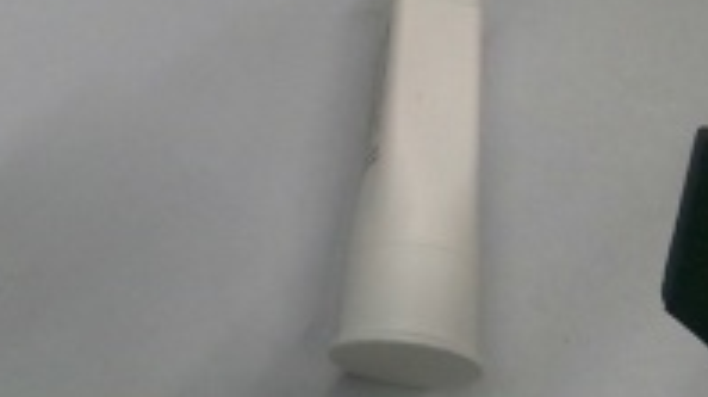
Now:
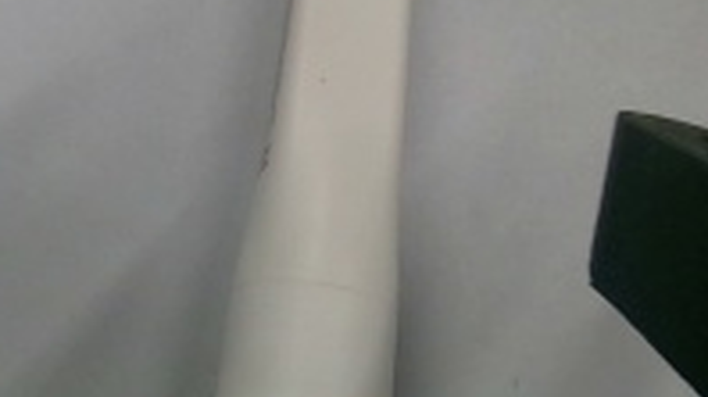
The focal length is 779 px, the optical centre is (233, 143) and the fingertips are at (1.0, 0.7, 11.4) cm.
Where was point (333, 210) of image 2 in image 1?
[430, 192]
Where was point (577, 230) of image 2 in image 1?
[615, 226]
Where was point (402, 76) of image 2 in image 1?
[478, 96]
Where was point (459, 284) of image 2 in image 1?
[520, 263]
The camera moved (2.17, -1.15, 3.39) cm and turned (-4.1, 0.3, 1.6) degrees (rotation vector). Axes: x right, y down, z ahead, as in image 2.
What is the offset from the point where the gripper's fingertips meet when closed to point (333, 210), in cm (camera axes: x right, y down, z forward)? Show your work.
Same point in image 1: (430, 192)
Lens distortion: small
Corrected for the turn = (430, 192) rotated by (4.1, -0.3, -1.6) degrees = (426, 131)
Shift in x = 426 - 333 = 93 px
Pixels from centre = 426 - 233 = 193 px
Depth = (focal length * move right - pixels from centre * move ahead) / shift = (779 * 2.17 - 193 * 3.39) / 93 = (1690.43 - 654.27) / 93 = 1036.16 / 93 = 11.1 cm
Right of the camera = (x - centre x) * depth / focal length = (333 - 233) * 11.1 / 779 = 1.4 cm
Down from the camera = (y - centre y) * depth / focal length = (210 - 143) * 11.1 / 779 = 1.0 cm
Offset = (right, down, depth) - fingertips = (1.4, 1.0, 11.1) - (1.0, 0.7, 11.4) = (0.4, 0.3, -0.3) cm
Is that point where the fingertips would close? yes
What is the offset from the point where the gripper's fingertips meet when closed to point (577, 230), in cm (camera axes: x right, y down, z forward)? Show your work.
Same point in image 1: (615, 226)
Lens distortion: small
Corrected for the turn = (615, 226) rotated by (4.1, -0.3, -1.6) degrees = (610, 159)
Shift in y = 159 - 230 = -71 px
Pixels from centre = 159 - 143 = 16 px
Depth = (focal length * move down - pixels from centre * move ahead) / shift = (779 * (-1.15) - 16 * 3.39) / (-71) = (-895.85 - 54.24) / (-71) = -950.09 / (-71) = 13.4 cm
Right of the camera = (x - centre x) * depth / focal length = (577 - 233) * 13.4 / 779 = 5.9 cm
Down from the camera = (y - centre y) * depth / focal length = (230 - 143) * 13.4 / 779 = 1.5 cm
Offset = (right, down, depth) - fingertips = (5.9, 1.5, 13.4) - (1.0, 0.7, 11.4) = (4.9, 0.8, 2.0) cm
Is that point where the fingertips would close? no
